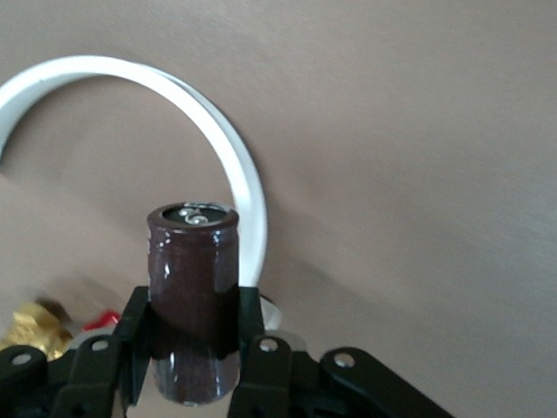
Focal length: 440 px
| the capacitor est. width | 2.9 centimetres |
| range to the capacitor | 13.5 centimetres |
| the capacitor tip-to-tip length | 6.6 centimetres |
